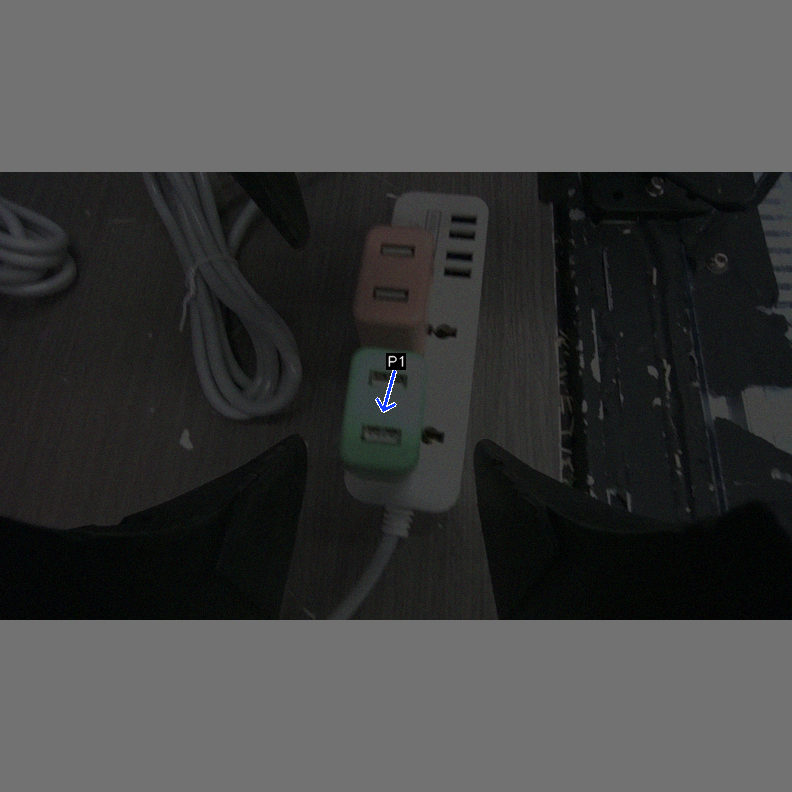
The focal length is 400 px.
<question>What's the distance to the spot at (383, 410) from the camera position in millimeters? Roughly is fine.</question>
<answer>about 127 mm</answer>
